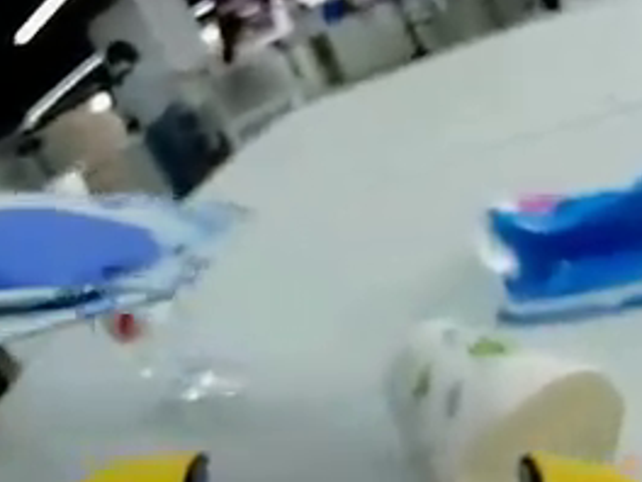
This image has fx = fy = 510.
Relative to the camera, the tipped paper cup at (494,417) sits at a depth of 13.8 cm.
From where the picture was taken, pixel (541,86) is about 55.4 cm away.
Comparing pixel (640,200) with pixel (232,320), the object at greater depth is pixel (232,320).
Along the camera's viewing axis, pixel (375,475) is 22.0 cm out.
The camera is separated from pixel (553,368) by 14.6 cm.
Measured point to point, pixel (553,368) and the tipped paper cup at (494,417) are 2.6 cm apart.
